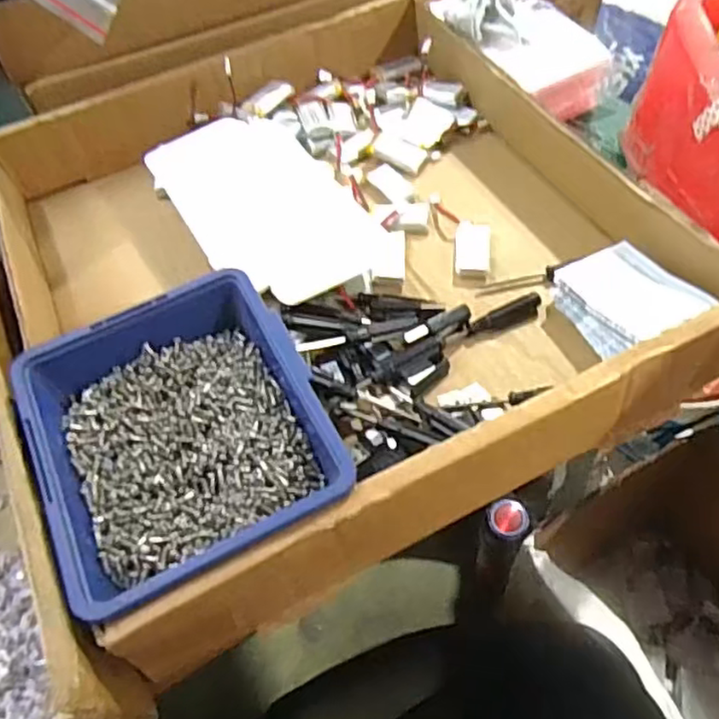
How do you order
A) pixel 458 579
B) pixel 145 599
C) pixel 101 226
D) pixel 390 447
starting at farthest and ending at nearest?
pixel 458 579
pixel 101 226
pixel 390 447
pixel 145 599

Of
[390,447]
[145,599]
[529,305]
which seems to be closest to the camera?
[145,599]

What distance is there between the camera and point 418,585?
41.27 inches

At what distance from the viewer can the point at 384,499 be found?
10.81 inches

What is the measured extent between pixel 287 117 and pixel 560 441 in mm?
322

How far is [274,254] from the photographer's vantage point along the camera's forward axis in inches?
15.88

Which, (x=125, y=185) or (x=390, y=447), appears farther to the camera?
(x=125, y=185)

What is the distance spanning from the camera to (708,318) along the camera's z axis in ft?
1.02

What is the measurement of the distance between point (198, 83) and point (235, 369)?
0.27 metres

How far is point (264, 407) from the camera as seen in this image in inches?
12.65

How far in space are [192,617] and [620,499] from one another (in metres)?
0.72

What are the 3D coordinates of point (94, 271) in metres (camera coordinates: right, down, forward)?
(-0.176, -0.059, 0.443)

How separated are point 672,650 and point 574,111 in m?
0.70

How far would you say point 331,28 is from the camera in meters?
0.51

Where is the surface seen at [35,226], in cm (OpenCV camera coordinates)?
(-23.2, -9.5, 47.8)

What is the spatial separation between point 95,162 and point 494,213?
298 mm

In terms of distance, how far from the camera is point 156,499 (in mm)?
305

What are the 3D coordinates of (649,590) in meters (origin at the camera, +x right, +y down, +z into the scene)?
(0.398, 0.317, 0.902)

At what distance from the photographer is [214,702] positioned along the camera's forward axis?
0.92 meters

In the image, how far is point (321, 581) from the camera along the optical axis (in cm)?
30.3

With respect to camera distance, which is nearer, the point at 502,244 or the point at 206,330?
the point at 206,330

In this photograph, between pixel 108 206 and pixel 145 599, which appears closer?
pixel 145 599

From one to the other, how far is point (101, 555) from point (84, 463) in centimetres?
4.8
